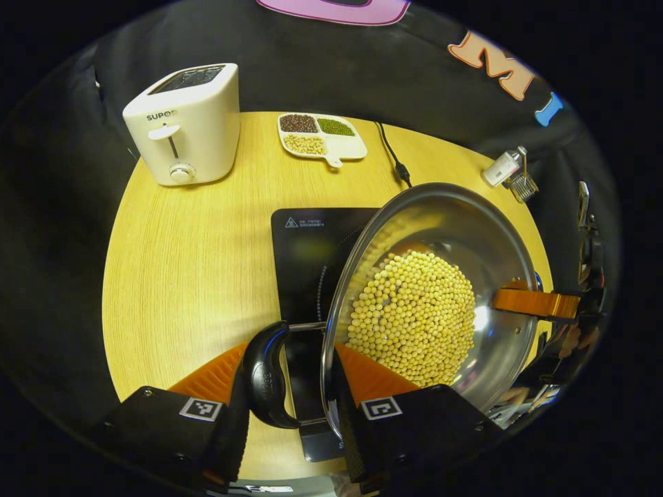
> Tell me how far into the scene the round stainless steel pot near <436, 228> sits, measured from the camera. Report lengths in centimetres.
21.3cm
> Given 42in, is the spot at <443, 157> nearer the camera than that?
Yes
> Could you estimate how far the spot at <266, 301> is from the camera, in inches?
8.8in
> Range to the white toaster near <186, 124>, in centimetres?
15.7cm
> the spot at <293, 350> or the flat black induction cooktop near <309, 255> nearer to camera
The spot at <293, 350>
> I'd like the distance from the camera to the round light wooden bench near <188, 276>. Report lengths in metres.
0.208m
